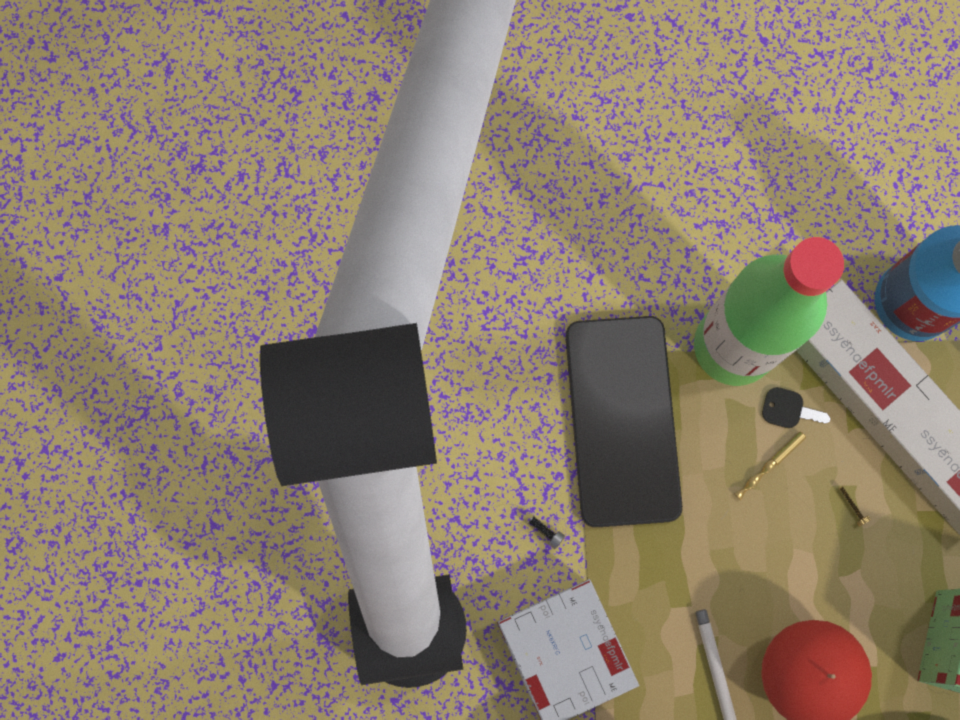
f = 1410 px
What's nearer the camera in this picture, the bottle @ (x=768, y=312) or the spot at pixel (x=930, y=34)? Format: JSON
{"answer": "bottle @ (x=768, y=312)"}
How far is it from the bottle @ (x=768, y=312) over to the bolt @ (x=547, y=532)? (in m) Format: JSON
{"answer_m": 0.235}
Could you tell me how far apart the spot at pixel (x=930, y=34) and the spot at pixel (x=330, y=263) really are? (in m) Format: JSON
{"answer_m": 0.482}
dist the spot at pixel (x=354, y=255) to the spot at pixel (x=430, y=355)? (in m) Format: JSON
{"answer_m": 0.410}
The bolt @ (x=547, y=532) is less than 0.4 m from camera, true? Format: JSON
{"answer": false}
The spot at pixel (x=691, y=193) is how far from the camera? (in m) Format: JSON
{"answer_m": 1.036}
